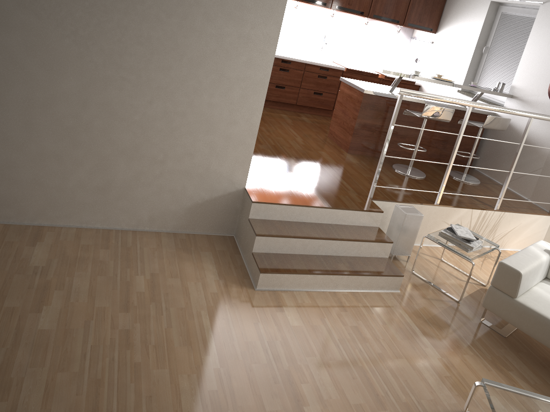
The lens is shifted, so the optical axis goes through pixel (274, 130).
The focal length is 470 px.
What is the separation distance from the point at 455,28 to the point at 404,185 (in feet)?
10.6

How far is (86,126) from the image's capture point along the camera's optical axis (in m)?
3.39

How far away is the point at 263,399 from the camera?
245cm

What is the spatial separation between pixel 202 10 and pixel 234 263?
1910 mm

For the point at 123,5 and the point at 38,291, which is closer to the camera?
the point at 38,291

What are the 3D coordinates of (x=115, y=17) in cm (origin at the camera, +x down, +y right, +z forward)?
(-77, -109, 322)

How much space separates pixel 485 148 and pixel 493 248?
2.43 metres

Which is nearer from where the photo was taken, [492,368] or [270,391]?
[270,391]

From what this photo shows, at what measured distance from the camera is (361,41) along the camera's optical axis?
25.4ft

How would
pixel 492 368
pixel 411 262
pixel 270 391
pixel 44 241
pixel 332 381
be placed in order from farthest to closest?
1. pixel 411 262
2. pixel 44 241
3. pixel 492 368
4. pixel 332 381
5. pixel 270 391

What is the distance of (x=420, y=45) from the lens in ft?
25.4

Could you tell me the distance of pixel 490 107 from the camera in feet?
14.4

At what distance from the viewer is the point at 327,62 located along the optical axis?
7.27 m

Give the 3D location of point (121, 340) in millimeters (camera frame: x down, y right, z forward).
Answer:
(1169, -858, 2622)

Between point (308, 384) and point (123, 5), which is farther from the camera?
point (123, 5)

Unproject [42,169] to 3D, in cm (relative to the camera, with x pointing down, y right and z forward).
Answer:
(28, -168, 340)

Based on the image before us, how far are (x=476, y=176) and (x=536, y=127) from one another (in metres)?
0.91

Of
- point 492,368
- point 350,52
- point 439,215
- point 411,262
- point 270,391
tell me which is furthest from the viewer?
point 350,52

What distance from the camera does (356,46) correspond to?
7.74 m

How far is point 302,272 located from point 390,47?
540 cm

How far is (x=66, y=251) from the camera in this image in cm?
328

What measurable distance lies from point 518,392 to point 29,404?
2487 mm

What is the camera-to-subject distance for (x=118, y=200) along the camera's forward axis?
11.9 feet
